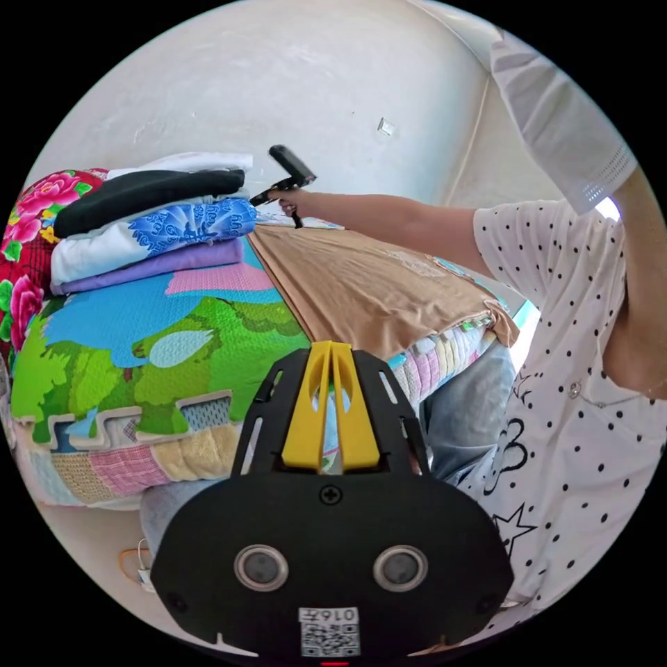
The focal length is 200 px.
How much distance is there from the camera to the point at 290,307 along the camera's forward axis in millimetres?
245

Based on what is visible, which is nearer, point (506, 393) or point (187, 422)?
point (187, 422)

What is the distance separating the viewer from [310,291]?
28.5 cm

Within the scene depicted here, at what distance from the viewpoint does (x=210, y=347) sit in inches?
6.52

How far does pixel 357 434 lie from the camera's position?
0.226 feet

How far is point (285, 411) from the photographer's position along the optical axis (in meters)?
0.076

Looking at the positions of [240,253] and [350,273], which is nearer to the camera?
[240,253]

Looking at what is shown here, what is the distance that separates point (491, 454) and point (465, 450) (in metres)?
0.068

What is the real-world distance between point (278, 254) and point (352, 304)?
215 millimetres

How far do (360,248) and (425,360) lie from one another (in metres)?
0.416

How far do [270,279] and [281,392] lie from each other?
0.249 meters

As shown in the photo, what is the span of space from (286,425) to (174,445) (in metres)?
0.125

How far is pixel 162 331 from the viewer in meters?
0.156

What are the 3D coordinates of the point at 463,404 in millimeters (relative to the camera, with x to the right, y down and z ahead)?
(336, 171, 430)

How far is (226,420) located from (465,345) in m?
0.438

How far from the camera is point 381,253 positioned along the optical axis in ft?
1.893

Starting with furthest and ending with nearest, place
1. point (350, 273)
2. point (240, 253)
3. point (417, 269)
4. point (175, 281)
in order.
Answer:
point (417, 269)
point (350, 273)
point (240, 253)
point (175, 281)

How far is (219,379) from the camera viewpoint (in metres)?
0.147

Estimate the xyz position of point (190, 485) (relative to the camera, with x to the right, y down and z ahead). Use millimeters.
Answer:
(-130, 130, 115)

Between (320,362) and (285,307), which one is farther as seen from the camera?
(285,307)

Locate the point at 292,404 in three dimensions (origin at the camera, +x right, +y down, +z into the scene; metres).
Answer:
(-0.018, 0.028, 0.080)

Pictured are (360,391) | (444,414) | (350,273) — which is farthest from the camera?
(444,414)

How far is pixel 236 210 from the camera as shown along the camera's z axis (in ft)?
0.780
